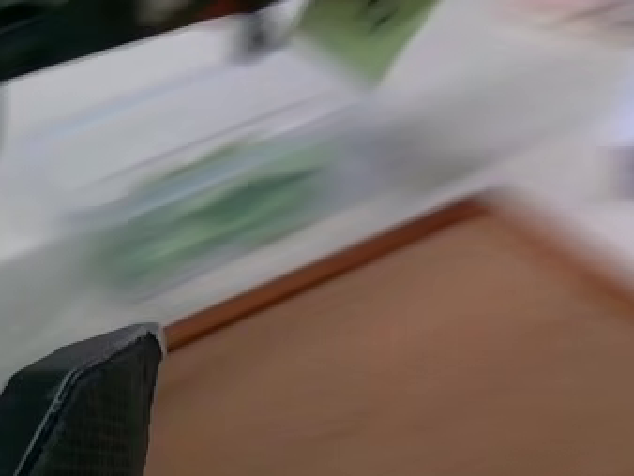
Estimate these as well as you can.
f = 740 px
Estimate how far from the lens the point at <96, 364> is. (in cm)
7.8
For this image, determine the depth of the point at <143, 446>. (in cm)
9.3
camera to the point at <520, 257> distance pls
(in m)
0.386
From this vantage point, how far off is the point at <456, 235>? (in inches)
16.1
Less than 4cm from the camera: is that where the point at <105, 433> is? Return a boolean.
False
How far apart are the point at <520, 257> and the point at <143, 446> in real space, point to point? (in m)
0.321
